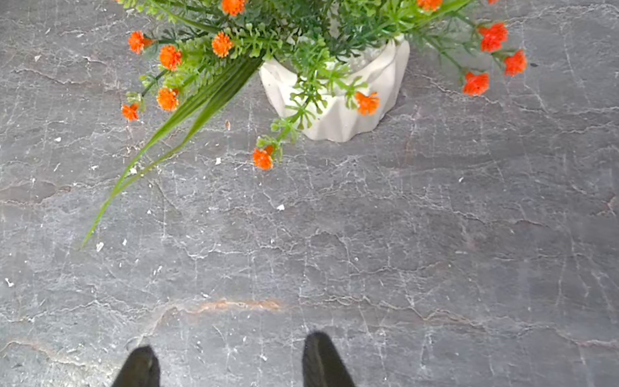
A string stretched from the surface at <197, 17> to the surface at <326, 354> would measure 14 cm.
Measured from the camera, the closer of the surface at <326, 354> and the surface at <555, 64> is the surface at <326, 354>.
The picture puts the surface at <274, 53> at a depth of 19 cm.
